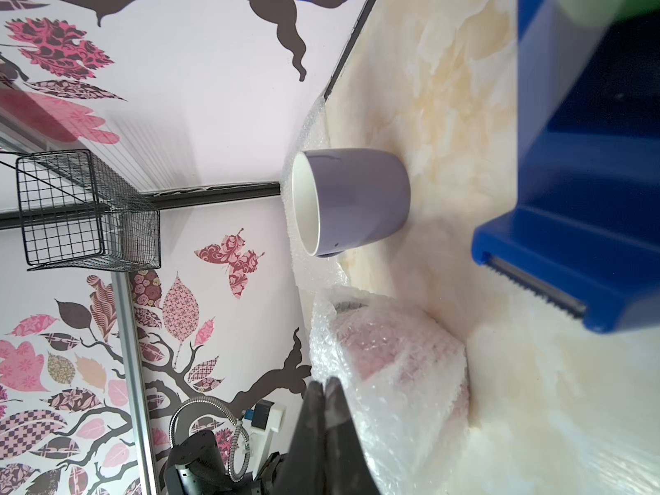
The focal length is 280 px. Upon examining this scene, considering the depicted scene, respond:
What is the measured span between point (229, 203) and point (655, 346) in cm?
83.5

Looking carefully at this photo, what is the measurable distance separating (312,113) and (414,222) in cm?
28.2

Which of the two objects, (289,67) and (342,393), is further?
(289,67)

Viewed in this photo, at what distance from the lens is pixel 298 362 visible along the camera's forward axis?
32.87 inches

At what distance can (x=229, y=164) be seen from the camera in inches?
26.06

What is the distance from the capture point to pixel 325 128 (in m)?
0.399

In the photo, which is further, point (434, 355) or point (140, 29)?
point (140, 29)

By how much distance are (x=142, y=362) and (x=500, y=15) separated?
894 mm

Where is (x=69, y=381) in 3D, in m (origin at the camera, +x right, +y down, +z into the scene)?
(-0.618, 0.295, 0.657)

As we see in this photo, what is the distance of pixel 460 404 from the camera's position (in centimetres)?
19.8

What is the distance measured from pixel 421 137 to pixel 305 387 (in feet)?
2.581

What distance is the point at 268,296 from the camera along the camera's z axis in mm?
825

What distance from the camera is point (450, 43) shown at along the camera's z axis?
7.00 inches

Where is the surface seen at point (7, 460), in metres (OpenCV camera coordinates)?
(-0.707, 0.434, 0.611)

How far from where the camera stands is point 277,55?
14.12 inches

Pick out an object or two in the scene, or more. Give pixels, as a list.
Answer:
- tape dispenser (626, 171)

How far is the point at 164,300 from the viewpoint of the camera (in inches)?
29.08

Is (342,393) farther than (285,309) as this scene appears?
No
